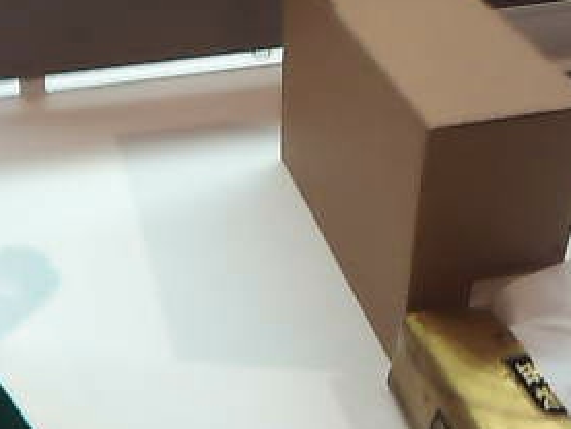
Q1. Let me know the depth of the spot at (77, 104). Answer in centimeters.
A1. 78.9 centimeters

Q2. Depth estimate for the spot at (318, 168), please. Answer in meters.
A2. 0.643 meters

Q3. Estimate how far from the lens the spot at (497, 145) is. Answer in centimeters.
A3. 47.4 centimeters

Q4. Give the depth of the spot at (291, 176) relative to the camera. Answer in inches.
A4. 28.2 inches

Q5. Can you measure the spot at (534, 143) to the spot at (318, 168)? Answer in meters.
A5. 0.191 meters

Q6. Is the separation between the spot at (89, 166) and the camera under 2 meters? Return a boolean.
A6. true

